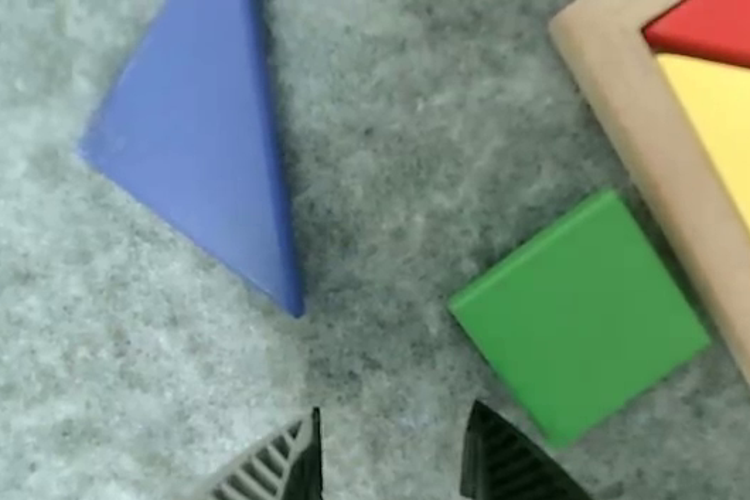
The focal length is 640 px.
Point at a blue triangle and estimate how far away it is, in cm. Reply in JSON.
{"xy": [207, 148], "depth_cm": 11.1}
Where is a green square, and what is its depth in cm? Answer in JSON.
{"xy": [582, 316], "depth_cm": 11.8}
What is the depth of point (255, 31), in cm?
10.7
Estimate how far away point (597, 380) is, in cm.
12.1
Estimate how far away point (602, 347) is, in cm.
12.0
